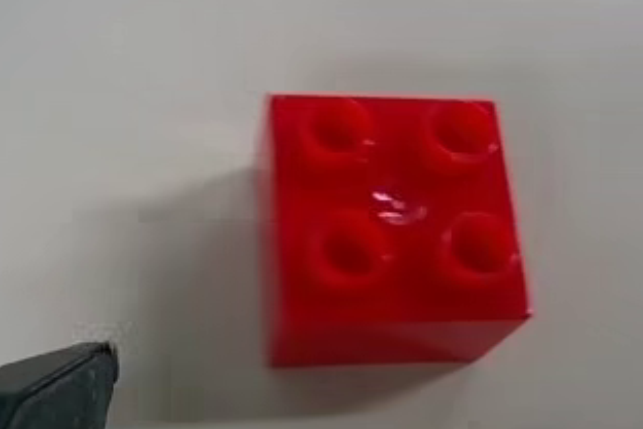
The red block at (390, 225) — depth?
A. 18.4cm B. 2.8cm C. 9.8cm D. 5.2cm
C. 9.8cm
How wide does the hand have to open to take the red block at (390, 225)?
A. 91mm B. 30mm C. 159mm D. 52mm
B. 30mm
